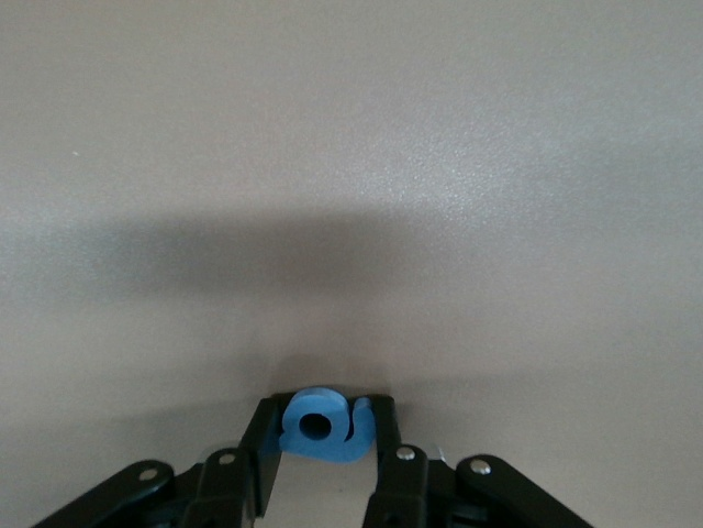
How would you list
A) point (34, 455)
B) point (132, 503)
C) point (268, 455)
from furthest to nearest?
point (34, 455)
point (268, 455)
point (132, 503)

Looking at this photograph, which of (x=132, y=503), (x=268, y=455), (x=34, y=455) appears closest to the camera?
(x=132, y=503)

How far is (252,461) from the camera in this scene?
0.121m

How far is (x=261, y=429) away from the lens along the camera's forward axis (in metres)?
0.135

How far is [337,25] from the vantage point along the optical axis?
141 mm

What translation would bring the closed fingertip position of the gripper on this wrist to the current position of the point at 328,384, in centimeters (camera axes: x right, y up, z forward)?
(0.2, 1.7, -0.9)

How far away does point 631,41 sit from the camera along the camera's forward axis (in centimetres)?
14.0

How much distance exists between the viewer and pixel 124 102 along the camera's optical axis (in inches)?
5.71

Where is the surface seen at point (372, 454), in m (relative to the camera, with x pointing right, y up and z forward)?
(0.007, -0.070, 0.157)

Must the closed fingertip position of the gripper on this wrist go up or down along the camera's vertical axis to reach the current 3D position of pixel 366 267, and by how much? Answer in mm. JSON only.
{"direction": "up", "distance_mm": 59}

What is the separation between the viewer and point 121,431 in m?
0.158

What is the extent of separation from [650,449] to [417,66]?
161 millimetres

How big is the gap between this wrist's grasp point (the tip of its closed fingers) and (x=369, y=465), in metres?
0.023

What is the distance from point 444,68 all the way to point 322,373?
11.4cm

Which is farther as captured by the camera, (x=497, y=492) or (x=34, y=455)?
(x=34, y=455)

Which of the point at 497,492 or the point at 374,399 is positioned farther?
the point at 374,399

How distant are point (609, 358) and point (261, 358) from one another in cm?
12.5

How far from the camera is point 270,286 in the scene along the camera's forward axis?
5.94 inches

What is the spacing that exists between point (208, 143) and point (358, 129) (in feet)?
0.171

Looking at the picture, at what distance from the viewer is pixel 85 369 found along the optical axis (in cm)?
15.5

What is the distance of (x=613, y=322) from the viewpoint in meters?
0.150

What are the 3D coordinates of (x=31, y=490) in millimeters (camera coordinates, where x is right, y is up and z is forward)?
(-123, -85, 161)

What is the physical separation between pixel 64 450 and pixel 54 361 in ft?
0.114

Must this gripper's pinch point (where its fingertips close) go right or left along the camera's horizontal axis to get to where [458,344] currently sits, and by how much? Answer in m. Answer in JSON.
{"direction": "right", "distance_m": 0.048}

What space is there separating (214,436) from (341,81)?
0.135 m

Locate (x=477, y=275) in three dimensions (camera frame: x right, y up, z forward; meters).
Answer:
(0.043, -0.003, 0.149)
